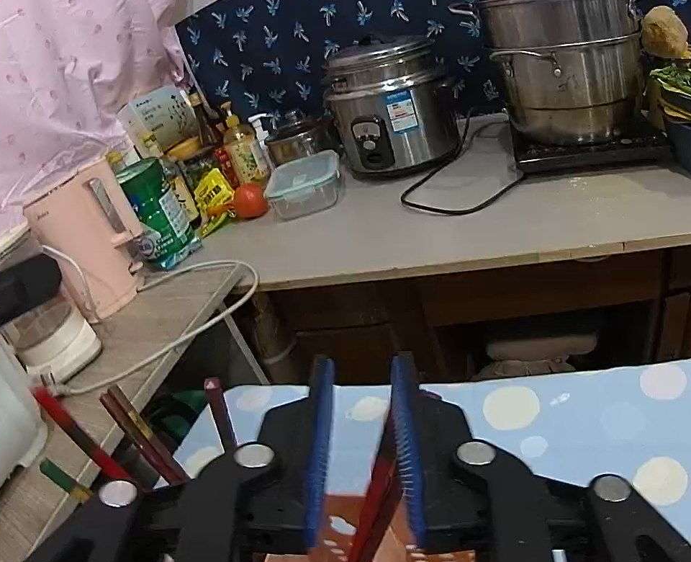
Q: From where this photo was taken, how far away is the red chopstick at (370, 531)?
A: Around 197 mm.
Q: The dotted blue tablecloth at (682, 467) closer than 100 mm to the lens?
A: no
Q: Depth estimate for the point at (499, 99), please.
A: About 1012 mm.
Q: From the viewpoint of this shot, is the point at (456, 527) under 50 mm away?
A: no
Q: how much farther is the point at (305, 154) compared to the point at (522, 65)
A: 423 mm farther.
